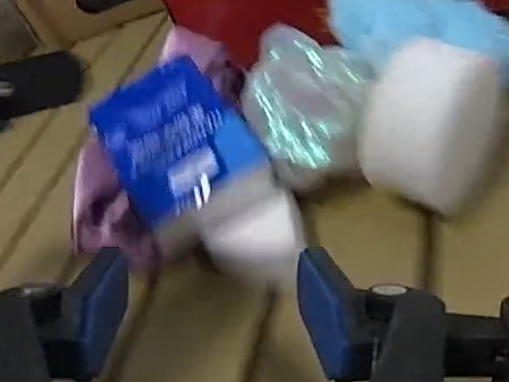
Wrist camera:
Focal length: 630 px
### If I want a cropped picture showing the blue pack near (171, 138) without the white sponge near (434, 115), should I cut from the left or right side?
right

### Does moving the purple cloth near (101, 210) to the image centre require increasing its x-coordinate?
yes

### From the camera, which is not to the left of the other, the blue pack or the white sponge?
the white sponge

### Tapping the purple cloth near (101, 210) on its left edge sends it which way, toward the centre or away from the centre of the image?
toward the centre

